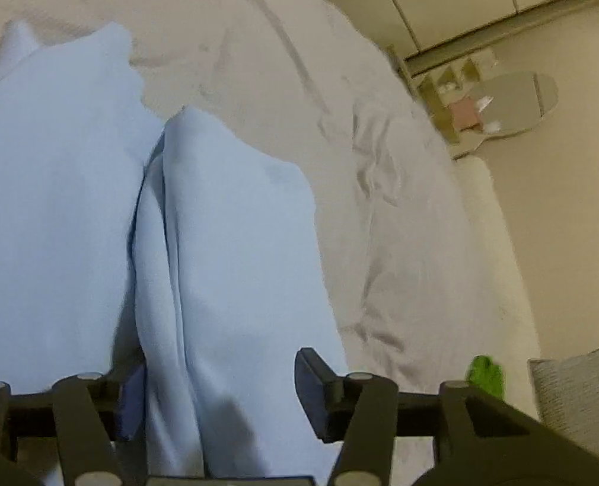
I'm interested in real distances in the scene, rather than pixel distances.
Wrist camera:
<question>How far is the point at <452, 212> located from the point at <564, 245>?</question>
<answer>0.78 metres</answer>
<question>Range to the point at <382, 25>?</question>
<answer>2.13 metres</answer>
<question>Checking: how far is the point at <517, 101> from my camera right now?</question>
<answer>1.86 metres</answer>
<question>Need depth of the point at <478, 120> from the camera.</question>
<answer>1.88 metres</answer>
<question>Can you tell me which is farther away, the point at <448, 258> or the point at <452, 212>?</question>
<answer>the point at <452, 212></answer>
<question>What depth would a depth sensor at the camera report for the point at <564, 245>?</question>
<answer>1.42 metres</answer>
